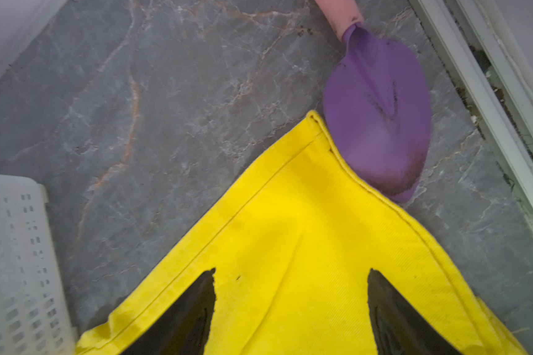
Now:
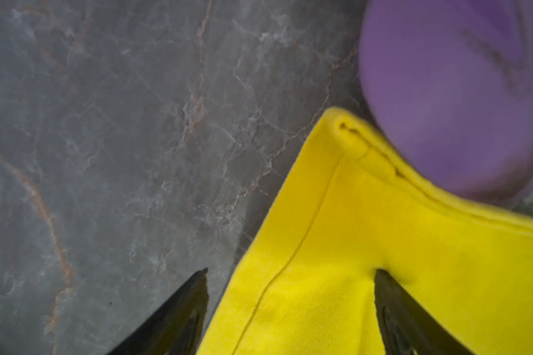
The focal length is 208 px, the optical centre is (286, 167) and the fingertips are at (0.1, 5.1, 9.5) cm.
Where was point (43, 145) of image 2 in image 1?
[156, 74]
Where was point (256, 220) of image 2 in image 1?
[252, 160]
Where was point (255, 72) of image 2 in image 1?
[284, 81]
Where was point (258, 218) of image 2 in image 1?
[255, 161]
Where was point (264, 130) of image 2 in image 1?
[277, 112]
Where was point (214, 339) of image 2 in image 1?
[197, 233]
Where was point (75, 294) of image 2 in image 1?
[124, 169]
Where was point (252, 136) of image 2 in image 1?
[270, 113]
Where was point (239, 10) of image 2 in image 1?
[287, 50]
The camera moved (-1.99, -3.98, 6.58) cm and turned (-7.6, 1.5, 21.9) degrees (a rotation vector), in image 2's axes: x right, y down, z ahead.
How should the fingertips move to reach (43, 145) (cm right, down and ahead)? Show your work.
Same point in image 1: (156, 74)
Lens distortion: small, but non-square pixels can throw off triangulation
Estimated depth ≈ 10.6 cm
Right of the camera = (x - centre x) × depth / focal length = (43 - 286) × 10.6 / 208 = -12.4 cm
Down from the camera = (y - centre y) × depth / focal length = (145 - 167) × 10.6 / 208 = -1.1 cm
From the fingertips = (right, down, depth) - fingertips = (-12.4, -1.1, 10.6) - (0.1, 5.1, 9.5) = (-12.5, -6.2, 1.1) cm
If I closed now, would that point be between the fingertips? no
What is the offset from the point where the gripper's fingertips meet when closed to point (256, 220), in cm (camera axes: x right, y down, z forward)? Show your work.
Same point in image 1: (252, 160)
Lens distortion: small
Without the rotation = (252, 160) rotated by (7.6, -1.5, -21.9) degrees = (241, 147)
Shift in y = 147 - 220 = -73 px
Pixels from centre = 147 - 167 = -20 px
Depth = (focal length × move down - pixels from centre × move ahead) / shift = (208 × (-3.98) - (-20) × 6.58) / (-73) = (-827.84 - (-131.6)) / (-73) = -696.24 / (-73) = 9.5 cm
Right of the camera = (x - centre x) × depth / focal length = (256 - 286) × 9.5 / 208 = -1.4 cm
Down from the camera = (y - centre y) × depth / focal length = (220 - 167) × 9.5 / 208 = 2.4 cm
From the fingertips = (right, down, depth) - fingertips = (-1.4, 2.4, 9.5) - (0.1, 5.1, 9.5) = (-1.5, -2.7, 0.0) cm
If I closed now, would that point be between the fingertips? no
